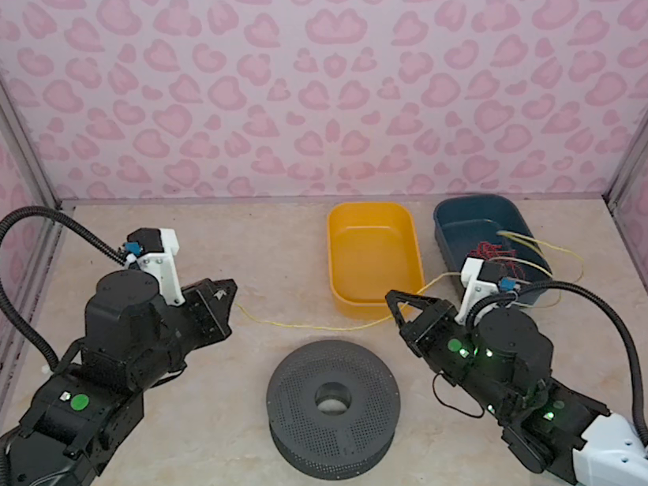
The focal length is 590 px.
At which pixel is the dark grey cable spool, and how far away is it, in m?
(321, 444), 0.834 m
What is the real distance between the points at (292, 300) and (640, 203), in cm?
73.6
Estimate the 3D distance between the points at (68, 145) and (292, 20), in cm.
51.2
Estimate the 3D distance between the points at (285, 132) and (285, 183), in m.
0.129
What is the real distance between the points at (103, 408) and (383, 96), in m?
0.779
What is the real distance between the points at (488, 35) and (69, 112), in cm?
76.2
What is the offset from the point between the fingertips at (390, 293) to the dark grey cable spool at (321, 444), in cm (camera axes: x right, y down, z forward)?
-8.8, 21.8, 6.4
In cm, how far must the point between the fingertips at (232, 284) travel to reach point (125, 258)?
15.8
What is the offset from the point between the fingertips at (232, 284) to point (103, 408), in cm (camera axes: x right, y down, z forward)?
-8.4, 9.4, -22.5
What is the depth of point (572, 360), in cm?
99.9
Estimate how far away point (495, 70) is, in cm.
104.1
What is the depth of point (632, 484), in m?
0.527
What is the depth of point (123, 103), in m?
1.085
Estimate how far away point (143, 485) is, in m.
0.867
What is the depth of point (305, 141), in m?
1.154
